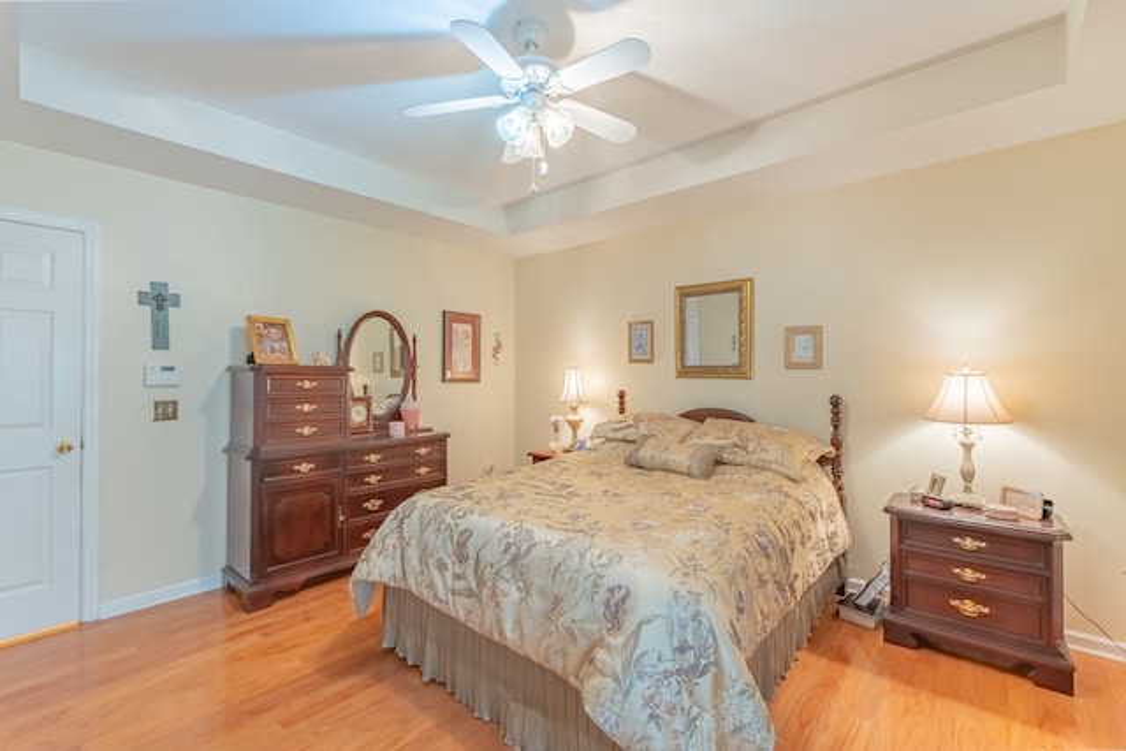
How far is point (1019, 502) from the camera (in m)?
2.340
